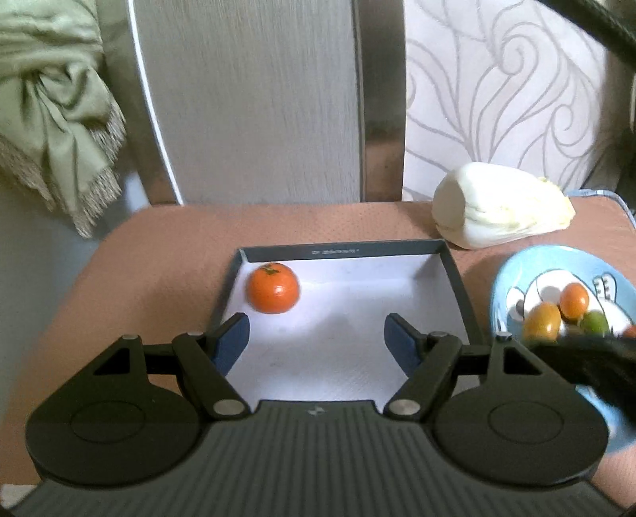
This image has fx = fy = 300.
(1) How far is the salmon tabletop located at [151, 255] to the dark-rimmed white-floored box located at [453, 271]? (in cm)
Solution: 31.4 cm
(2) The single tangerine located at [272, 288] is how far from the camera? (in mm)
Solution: 211 mm
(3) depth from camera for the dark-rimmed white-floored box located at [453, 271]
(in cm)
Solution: 21.0 cm
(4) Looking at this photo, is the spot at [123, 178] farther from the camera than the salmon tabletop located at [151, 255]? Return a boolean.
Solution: true
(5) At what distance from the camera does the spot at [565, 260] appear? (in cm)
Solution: 21.4 cm
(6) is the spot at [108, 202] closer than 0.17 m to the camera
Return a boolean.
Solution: false
